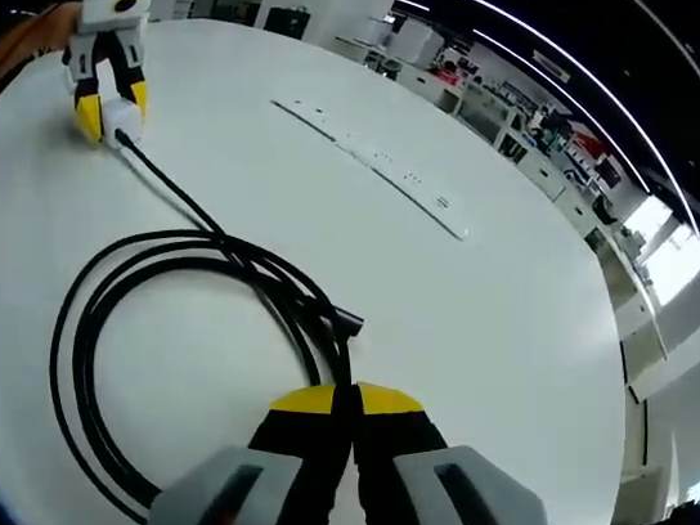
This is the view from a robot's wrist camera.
The distance separating the pale strip at pixel 368,160 and the coil at pixel 152,340 is roughly 26.3 cm.
Pixel 247,346 sits 12.2 cm from the camera.
From the viewpoint of this photo, the pale strip at pixel 368,160 is 28.4 cm away.
